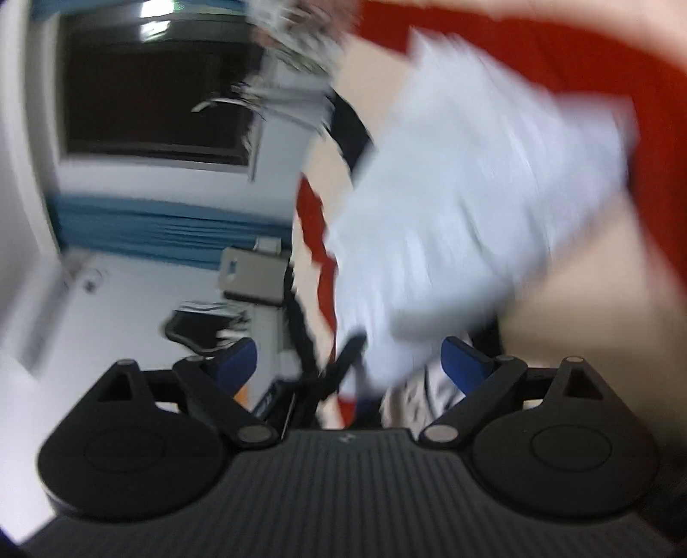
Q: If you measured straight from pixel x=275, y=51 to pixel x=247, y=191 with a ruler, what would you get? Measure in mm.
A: 1039 millimetres.
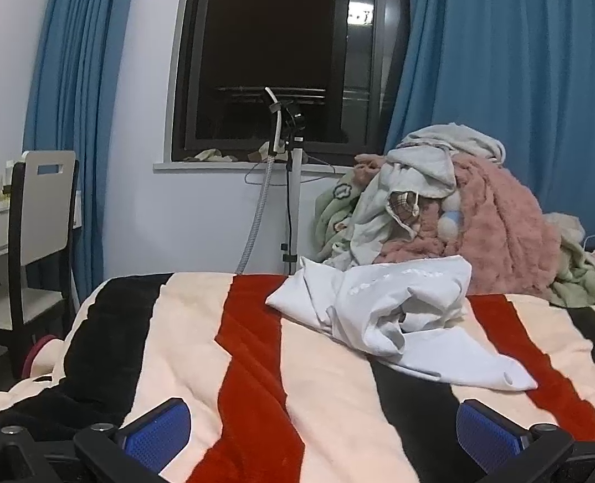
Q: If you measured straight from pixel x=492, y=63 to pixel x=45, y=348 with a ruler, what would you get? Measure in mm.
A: 1922 millimetres.
